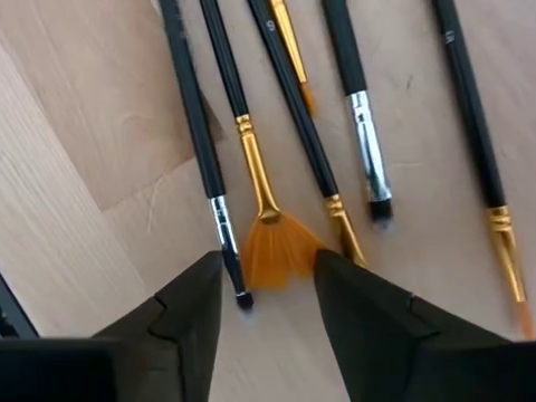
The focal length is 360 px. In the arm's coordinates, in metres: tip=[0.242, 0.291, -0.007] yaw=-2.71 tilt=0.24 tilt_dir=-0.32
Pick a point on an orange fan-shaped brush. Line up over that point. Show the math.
Orange fan-shaped brush: at (271, 241)
Going straight down, the gripper lands at: (267, 264)
Error right in the image ≈ 0.002 m
Error up in the image ≈ 0.008 m
Image right, in the arm's axes = (cos(yaw), sin(yaw)) = (cos(-2.71), sin(-2.71)) = (-0.908, -0.418)
Image up, in the arm's axes = (-sin(yaw), cos(yaw)) = (0.418, -0.908)
Move = error right * image right + error up * image up = 0.002 * (-0.908, -0.418) + 0.008 * (0.418, -0.908) = (0.002, -0.008) m
Goal = tip + move = (0.242, 0.291) + (0.002, -0.008) = (0.244, 0.283) m
Length of the move = sqrt(0.002^2 + (-0.008)^2) = 0.008 m
Lined up to begin with (within 0.02 m)? 0.008 < 0.02, so yes
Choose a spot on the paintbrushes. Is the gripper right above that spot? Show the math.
Paintbrushes: at (303, 124)
Going straight down, the gripper lands at: (267, 264)
Error right in the image ≈ 0.009 m
Error up in the image ≈ 0.041 m
Image right, in the arm's axes = (cos(yaw), sin(yaw)) = (cos(-2.71), sin(-2.71)) = (-0.908, -0.418)
Image up, in the arm's axes = (-sin(yaw), cos(yaw)) = (0.418, -0.908)
Move = error right * image right + error up * image up = 0.009 * (-0.908, -0.418) + 0.041 * (0.418, -0.908) = (0.009, -0.041) m
Goal = tip + move = (0.242, 0.291) + (0.009, -0.041) = (0.251, 0.250) m
Length of the move = sqrt(0.009^2 + (-0.041)^2) = 0.042 m
Lined up (within 0.02 m)? 0.042 >= 0.02, so no
